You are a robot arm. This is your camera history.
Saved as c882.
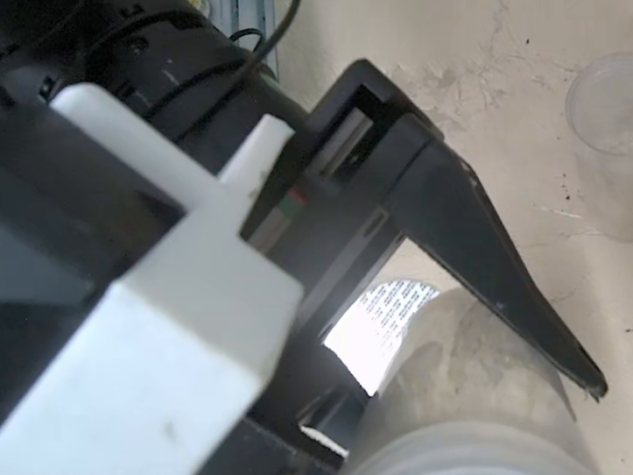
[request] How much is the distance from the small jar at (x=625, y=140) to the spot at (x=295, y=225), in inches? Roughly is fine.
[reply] 8 inches
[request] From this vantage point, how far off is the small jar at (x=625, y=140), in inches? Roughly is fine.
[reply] 11 inches
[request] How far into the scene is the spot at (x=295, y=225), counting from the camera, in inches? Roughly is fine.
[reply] 6 inches
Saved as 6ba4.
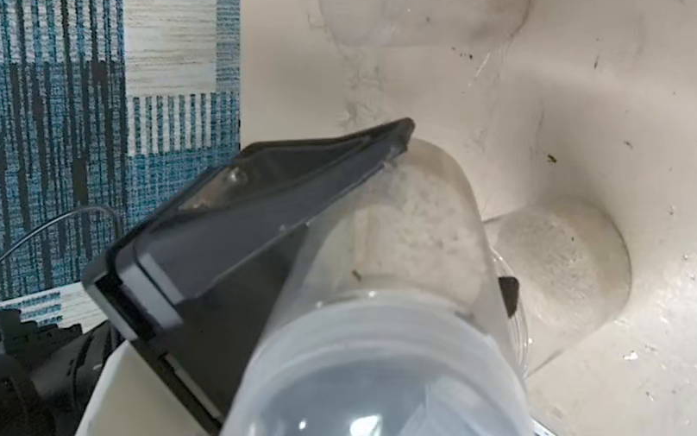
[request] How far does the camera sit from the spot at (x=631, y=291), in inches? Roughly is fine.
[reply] 13 inches
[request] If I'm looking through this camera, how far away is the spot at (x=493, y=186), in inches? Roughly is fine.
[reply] 16 inches
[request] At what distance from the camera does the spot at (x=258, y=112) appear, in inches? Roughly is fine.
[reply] 27 inches
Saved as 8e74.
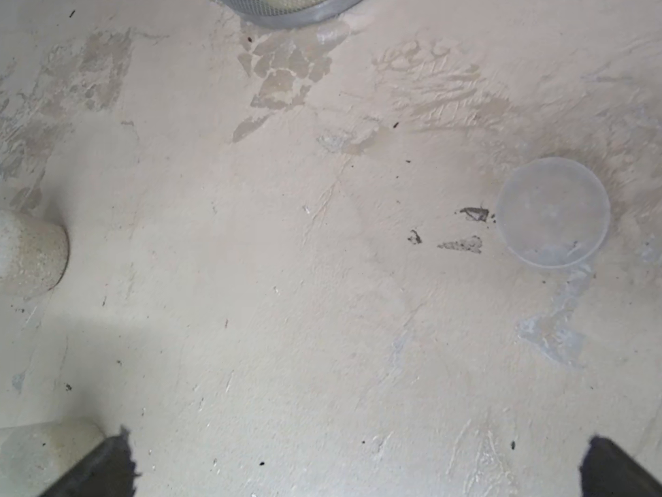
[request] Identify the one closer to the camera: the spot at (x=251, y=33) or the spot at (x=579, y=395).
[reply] The spot at (x=579, y=395)
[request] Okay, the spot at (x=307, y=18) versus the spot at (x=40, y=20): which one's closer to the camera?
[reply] The spot at (x=307, y=18)
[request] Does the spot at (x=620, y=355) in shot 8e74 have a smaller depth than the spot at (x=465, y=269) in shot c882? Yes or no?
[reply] No
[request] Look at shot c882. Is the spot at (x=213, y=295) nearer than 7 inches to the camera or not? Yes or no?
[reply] Yes
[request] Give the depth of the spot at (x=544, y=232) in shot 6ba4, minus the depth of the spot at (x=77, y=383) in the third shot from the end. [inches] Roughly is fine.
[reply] 10 inches
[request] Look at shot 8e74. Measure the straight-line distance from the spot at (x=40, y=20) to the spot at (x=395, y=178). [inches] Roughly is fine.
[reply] 19 inches
